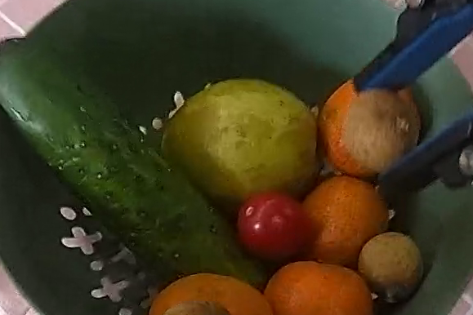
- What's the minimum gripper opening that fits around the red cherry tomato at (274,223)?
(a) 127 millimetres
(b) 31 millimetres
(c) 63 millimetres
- (b) 31 millimetres
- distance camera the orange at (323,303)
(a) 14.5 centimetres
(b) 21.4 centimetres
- (b) 21.4 centimetres
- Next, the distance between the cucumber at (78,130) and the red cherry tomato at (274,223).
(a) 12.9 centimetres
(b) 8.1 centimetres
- (b) 8.1 centimetres
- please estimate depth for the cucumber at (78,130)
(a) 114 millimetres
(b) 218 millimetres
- (b) 218 millimetres
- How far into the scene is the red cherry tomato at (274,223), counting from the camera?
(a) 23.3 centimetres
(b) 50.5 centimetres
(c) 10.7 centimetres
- (a) 23.3 centimetres
